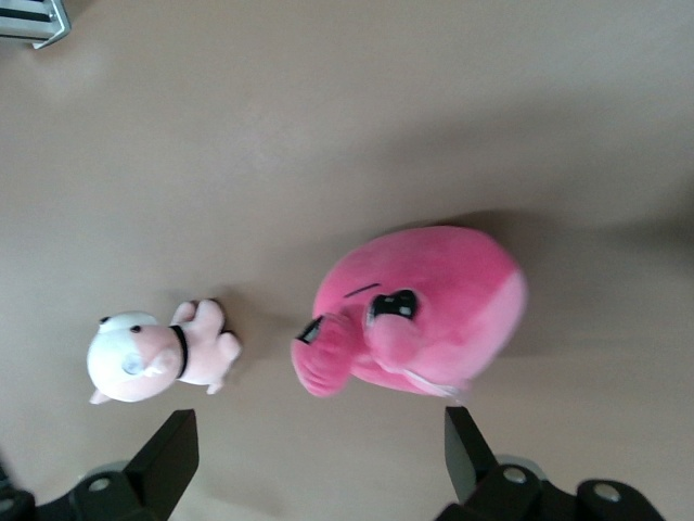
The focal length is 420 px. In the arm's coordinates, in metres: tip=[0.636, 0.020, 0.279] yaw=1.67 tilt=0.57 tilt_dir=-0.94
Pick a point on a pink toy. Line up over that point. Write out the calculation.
Pink toy: pixel (418, 309)
Going straight down, the gripper lands at: (454, 254)
Error right in the image ≈ -0.002 m
Error up in the image ≈ -0.012 m
Image right, in the arm's axes = (cos(yaw), sin(yaw)) = (cos(1.67), sin(1.67)) = (-0.099, 0.995)
Image up, in the arm's axes = (-sin(yaw), cos(yaw)) = (-0.995, -0.099)
Move = error right × image right + error up × image up = -0.002 × (-0.099, 0.995) + (-0.012) × (-0.995, -0.099) = (0.012, -0.001) m
New position = tip + move = (0.636, 0.020) + (0.012, -0.001) = (0.648, 0.019) m
Distance to move = √(0.012² + (-0.001)²) = 0.012 m
Already lined up (within 0.02 m)? 0.012 < 0.02, so yes
